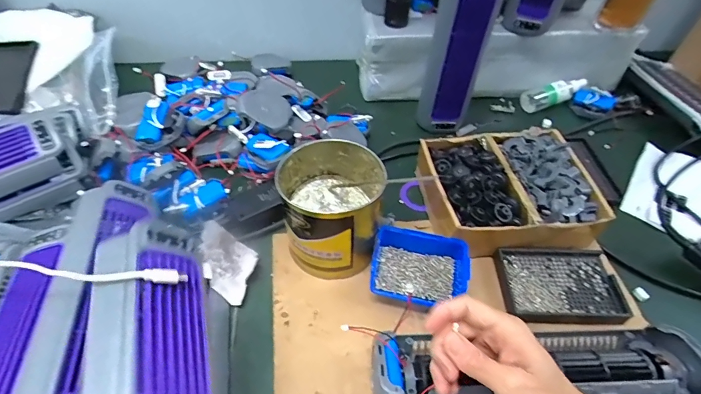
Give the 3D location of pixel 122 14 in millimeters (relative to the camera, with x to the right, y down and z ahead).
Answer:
(-489, -392, 807)

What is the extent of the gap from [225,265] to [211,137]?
0.232 meters

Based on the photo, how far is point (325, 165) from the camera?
489mm

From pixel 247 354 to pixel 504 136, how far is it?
0.461m

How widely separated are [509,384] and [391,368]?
104mm

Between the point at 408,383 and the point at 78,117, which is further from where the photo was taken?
the point at 78,117

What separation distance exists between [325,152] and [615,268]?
0.410 meters

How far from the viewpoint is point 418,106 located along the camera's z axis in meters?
0.667

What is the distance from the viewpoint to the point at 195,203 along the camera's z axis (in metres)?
0.510

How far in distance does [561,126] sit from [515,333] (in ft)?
1.891

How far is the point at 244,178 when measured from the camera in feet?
1.880

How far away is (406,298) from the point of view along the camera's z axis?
444 millimetres

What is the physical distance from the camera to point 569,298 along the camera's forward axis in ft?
1.476

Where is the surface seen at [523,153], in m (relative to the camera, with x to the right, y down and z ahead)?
(0.239, -0.060, 0.520)

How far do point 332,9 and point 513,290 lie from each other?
1.982 ft

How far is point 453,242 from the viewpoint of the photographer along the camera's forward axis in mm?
460

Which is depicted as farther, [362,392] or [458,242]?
[458,242]

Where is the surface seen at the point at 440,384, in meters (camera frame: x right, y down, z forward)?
(0.071, 0.148, 0.297)

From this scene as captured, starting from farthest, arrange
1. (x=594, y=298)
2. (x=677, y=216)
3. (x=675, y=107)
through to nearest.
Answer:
(x=675, y=107), (x=677, y=216), (x=594, y=298)

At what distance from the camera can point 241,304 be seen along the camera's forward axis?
442mm

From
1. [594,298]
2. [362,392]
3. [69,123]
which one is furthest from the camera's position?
[69,123]

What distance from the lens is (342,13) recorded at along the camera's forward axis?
0.731m

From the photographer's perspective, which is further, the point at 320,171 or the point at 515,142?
the point at 515,142
